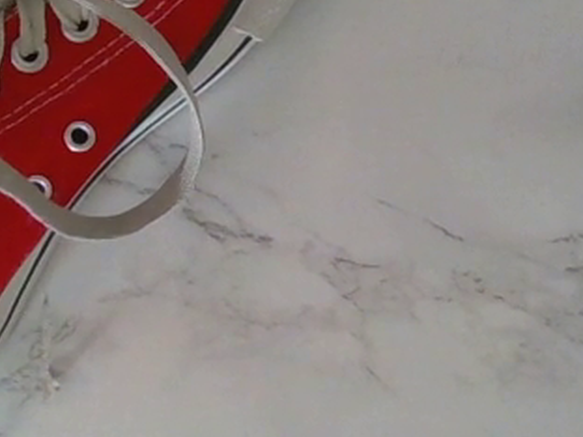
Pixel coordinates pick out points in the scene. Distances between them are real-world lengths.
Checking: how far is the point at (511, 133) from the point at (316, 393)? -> 0.091 metres
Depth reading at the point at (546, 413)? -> 0.203 metres
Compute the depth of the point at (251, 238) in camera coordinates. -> 0.221 metres
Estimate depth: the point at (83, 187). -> 0.204 metres
